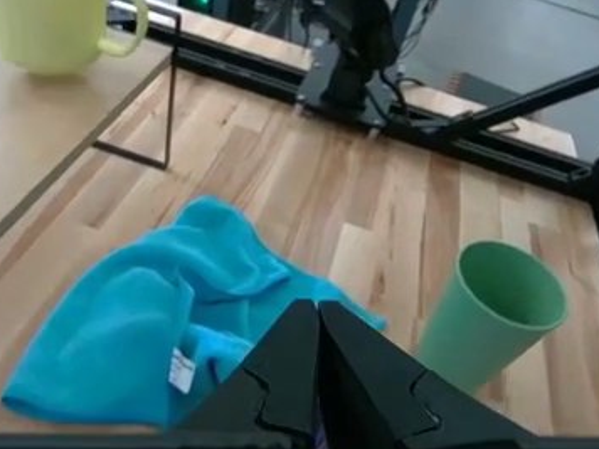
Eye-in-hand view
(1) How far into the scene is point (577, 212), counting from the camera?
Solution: Roughly 736 millimeters.
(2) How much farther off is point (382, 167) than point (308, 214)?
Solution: Roughly 100 millimeters.
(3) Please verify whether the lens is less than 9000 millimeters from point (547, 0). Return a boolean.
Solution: True
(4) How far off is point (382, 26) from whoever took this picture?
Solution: Roughly 686 millimeters.
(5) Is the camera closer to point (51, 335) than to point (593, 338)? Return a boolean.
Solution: True
